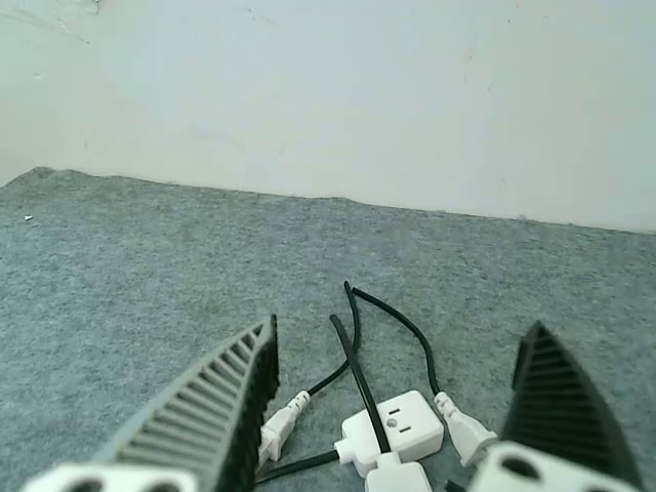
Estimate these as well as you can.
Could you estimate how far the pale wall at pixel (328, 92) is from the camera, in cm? Somewhere near 51.6cm.
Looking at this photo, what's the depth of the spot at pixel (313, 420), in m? The camera is 0.318m from the spot at pixel (313, 420).
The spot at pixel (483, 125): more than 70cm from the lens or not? no
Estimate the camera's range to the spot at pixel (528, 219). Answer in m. Roughly 0.552m.
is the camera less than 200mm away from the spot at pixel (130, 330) no
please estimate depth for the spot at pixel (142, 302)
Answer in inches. Looks like 16.8in.
